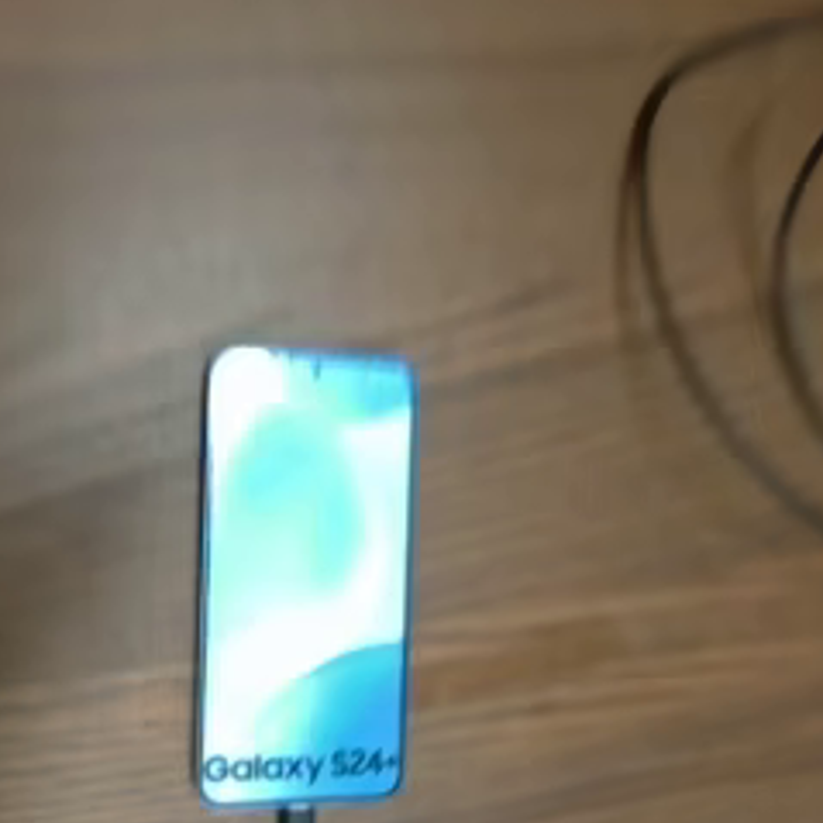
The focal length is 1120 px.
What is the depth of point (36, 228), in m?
0.381
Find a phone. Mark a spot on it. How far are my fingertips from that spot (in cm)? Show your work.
Where the fingertips would meet: pixel (301, 814), depth: about 9.5 cm
Phone: pixel (304, 411), depth: about 39.6 cm
Forward = object depth - fingertip depth = 39.6 - 9.5 = 30.1 cm
Right of the fingertips: about -0.2 cm
Down from the fingertips: about -3.6 cm
Distance = sqrt(forward^2 + right^2 + down^2) = sqrt(30.1^2 + (-0.2)^2 + (-3.6)^2) = 30.3 cm
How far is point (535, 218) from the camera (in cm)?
42.8
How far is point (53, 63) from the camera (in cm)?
38.2
